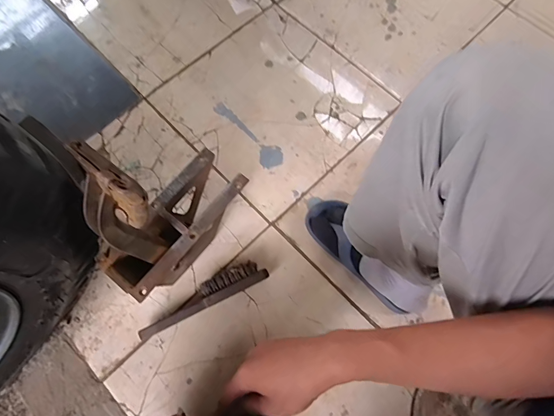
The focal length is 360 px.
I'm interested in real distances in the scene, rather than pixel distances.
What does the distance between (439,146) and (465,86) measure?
0.172 ft

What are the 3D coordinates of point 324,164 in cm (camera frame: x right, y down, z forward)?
(10.0, -9.1, 76.7)

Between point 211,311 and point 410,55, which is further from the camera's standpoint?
point 410,55

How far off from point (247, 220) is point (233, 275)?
122mm

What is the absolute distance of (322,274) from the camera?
68.8cm

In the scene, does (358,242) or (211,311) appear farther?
(211,311)

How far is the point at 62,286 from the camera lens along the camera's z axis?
49.3 cm

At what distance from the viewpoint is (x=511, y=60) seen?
10.53 inches

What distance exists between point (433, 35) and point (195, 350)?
88.4 cm

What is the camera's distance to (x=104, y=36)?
85.0 centimetres

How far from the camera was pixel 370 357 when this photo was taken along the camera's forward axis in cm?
33.4

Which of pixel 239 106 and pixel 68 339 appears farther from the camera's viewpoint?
pixel 239 106

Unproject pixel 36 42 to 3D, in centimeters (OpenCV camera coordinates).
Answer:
(-55.8, -38.3, 83.7)

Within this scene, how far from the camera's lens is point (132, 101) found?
805 millimetres

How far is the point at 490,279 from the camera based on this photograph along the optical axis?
0.346 m

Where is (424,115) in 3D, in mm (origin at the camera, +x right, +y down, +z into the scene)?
(125, -78, 311)

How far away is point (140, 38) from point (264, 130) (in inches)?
14.89

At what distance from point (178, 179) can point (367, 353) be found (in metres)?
0.404

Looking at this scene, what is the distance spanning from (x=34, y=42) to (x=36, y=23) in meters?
0.053

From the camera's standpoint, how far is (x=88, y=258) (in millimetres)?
532

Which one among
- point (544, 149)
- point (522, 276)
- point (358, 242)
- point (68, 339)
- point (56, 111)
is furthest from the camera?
point (56, 111)

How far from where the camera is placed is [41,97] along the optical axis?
0.774m

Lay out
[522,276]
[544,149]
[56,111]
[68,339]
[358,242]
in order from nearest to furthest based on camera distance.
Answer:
[544,149], [522,276], [358,242], [68,339], [56,111]
